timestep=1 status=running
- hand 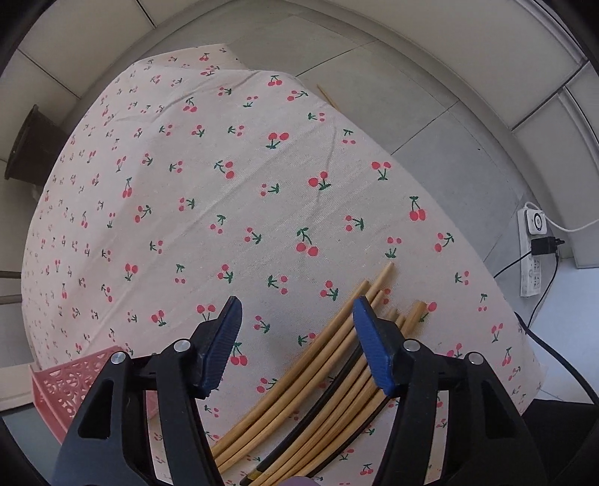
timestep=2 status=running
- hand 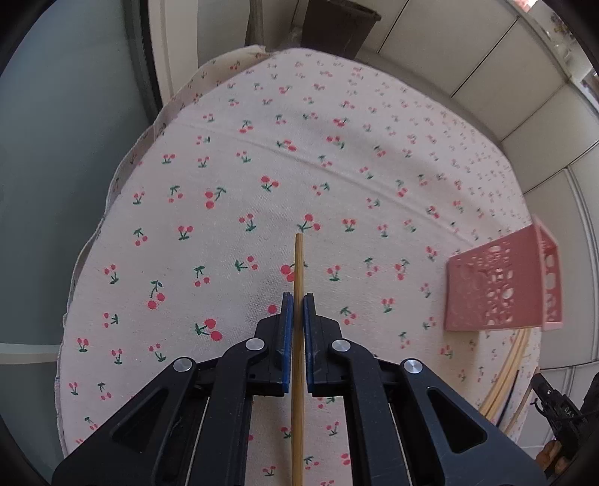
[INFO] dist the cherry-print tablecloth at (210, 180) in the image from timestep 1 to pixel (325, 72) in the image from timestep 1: 0.490 m.
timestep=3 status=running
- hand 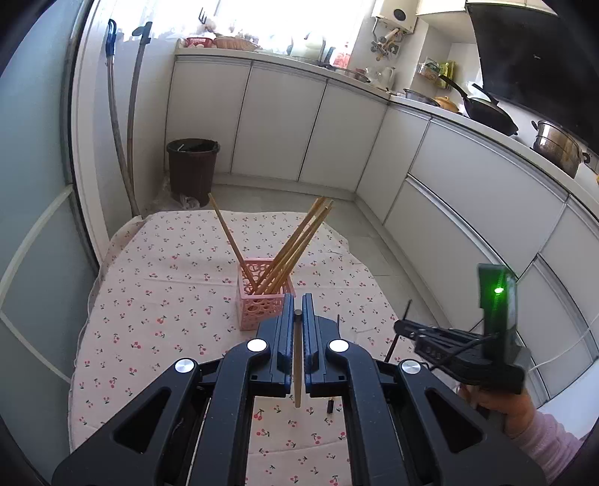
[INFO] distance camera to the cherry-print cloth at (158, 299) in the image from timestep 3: 0.344 m.
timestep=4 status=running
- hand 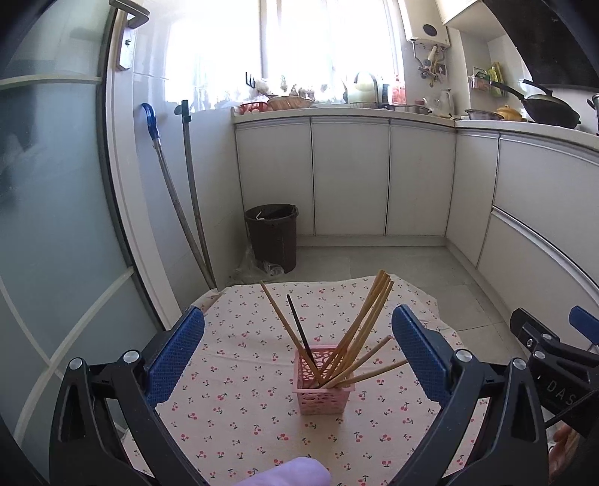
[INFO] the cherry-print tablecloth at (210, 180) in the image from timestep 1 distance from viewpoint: 0.148 m.
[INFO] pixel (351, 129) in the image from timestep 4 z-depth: 1.024 m.
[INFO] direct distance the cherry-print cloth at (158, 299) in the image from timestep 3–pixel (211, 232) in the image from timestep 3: 0.218 m.
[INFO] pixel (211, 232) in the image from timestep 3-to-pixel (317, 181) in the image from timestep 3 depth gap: 0.868 m.
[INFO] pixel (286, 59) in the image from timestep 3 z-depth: 0.863 m.
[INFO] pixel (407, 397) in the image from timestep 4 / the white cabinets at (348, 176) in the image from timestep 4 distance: 1.038 m.
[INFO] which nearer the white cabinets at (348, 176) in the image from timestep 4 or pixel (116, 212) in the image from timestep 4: Pixel (116, 212) in the image from timestep 4.
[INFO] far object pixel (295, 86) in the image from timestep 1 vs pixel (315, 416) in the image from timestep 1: Pixel (295, 86) in the image from timestep 1.
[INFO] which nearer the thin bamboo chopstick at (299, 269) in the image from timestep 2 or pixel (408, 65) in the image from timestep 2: The thin bamboo chopstick at (299, 269) in the image from timestep 2.
